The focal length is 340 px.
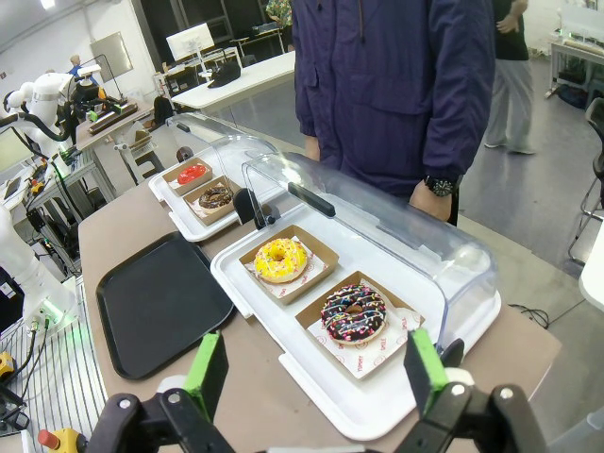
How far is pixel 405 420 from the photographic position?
14.25 inches

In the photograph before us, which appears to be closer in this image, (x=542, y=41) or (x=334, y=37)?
(x=334, y=37)

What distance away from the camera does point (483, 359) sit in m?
0.395

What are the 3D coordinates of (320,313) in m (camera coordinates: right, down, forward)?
(0.027, 0.122, 0.506)

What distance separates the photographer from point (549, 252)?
1329 millimetres

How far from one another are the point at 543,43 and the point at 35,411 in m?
5.586

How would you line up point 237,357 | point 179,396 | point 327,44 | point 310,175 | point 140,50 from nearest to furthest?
point 179,396 < point 237,357 < point 310,175 < point 327,44 < point 140,50

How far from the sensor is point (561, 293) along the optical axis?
3.634 ft

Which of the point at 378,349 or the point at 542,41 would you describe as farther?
the point at 542,41

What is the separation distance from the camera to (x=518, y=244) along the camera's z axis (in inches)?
53.73

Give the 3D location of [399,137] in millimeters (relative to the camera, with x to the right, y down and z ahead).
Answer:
(181, -179, 598)

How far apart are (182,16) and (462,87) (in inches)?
206.63

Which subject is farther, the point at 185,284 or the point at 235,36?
the point at 235,36

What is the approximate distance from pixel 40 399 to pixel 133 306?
1.545 feet

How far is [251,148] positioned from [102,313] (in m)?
0.473

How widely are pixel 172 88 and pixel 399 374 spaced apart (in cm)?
360.6

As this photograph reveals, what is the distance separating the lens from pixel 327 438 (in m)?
0.371

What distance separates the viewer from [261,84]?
1.807 m

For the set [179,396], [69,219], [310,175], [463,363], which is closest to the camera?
[179,396]

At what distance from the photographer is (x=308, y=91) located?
2.368ft

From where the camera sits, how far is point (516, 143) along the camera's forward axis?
1.883 m

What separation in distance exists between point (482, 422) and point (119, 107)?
7.586ft

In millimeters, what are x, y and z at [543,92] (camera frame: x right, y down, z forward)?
(2509, -1477, 2690)
